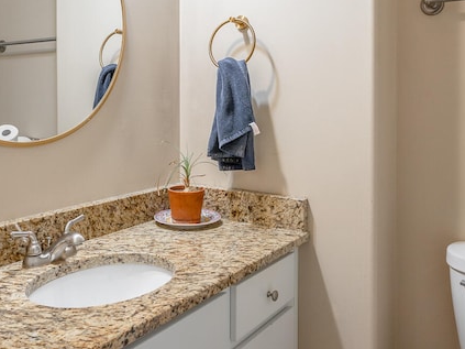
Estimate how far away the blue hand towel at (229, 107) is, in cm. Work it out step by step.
Edge pixels: (233, 58), (231, 170)
True size ≈ 35.1 cm
Size in pixels = √((233 − 231)² + (170 − 58)²) = 112 px
Focal length ≈ 510 px
Distance from the camera = focal length × true size ÷ size in pixels = 510 × 35.1 ÷ 112 = 159.8 cm
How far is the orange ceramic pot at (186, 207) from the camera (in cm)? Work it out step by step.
Edge pixels: (184, 185), (184, 223)
True size ≈ 12.0 cm
Size in pixels = 223 − 185 = 38 px
Distance from the camera = focal length × true size ÷ size in pixels = 510 × 12.0 ÷ 38 = 161.1 cm
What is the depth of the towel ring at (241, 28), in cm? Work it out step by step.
Edge pixels: (245, 16), (245, 64)
True size ≈ 15.7 cm
Size in pixels = 64 − 16 = 48 px
Distance from the camera = focal length × true size ÷ size in pixels = 510 × 15.7 ÷ 48 = 166.8 cm
